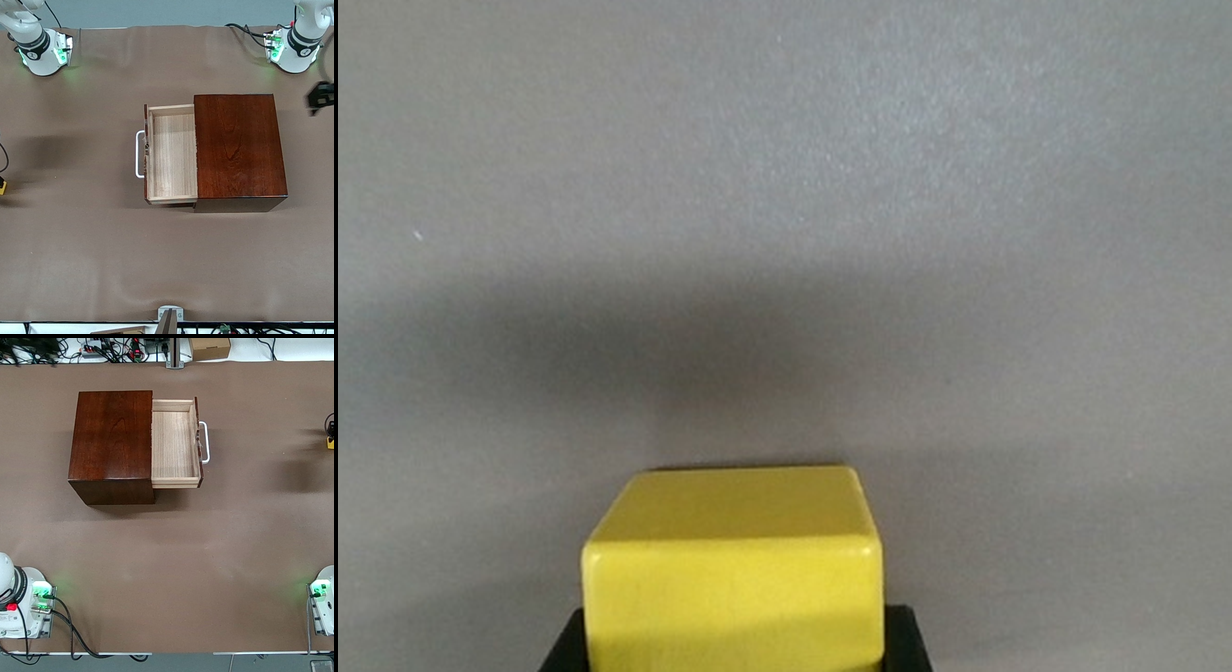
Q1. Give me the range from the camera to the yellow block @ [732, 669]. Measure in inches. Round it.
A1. 5

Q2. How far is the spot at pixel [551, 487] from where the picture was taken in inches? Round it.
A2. 7

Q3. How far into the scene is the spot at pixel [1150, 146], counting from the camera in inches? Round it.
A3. 7

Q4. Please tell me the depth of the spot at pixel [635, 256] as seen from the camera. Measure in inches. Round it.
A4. 7

